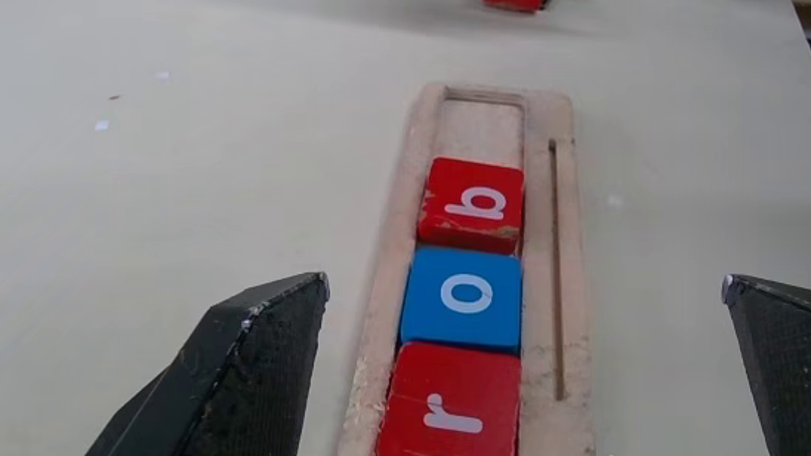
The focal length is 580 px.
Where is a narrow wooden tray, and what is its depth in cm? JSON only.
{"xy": [521, 131], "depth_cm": 22.4}
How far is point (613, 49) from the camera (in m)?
0.277
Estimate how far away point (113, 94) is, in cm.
22.5
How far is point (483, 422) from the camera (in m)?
0.139
